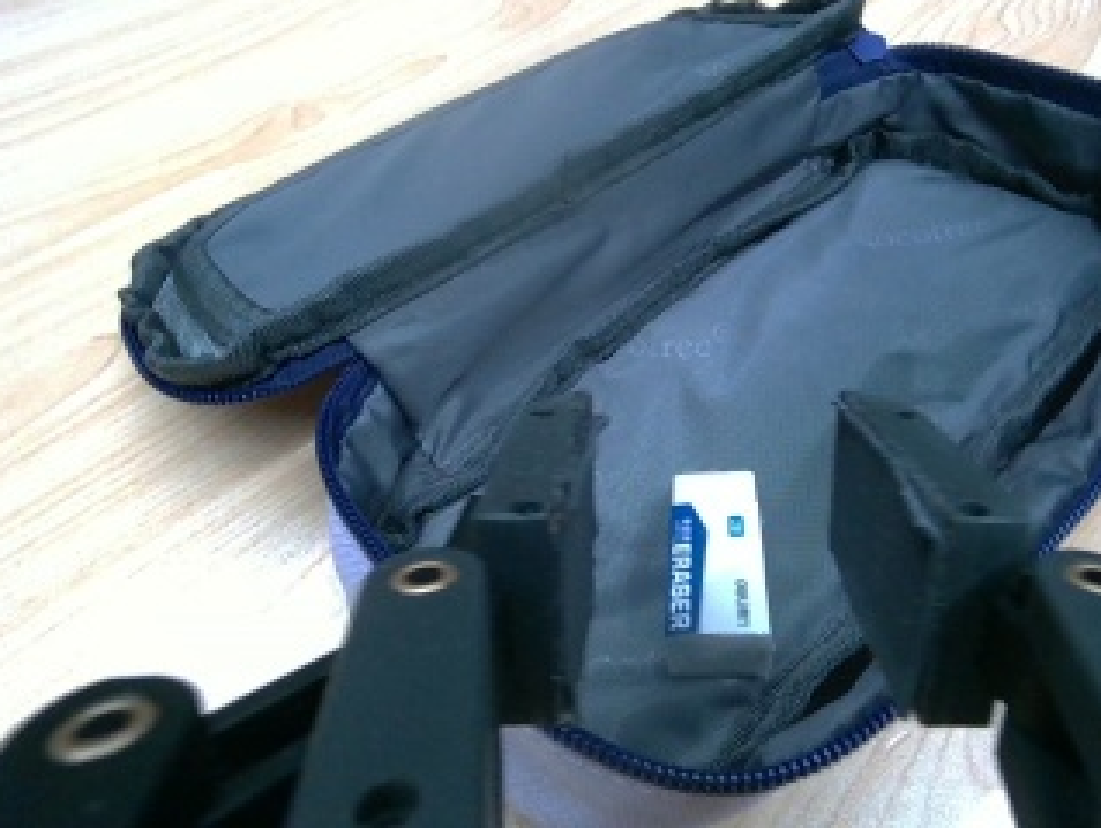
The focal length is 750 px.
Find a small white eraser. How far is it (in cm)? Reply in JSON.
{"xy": [718, 632], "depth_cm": 13.2}
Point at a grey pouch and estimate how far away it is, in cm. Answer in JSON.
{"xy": [756, 213], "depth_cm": 22.1}
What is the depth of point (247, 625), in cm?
16.1
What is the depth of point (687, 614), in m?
0.14
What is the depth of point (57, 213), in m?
0.24
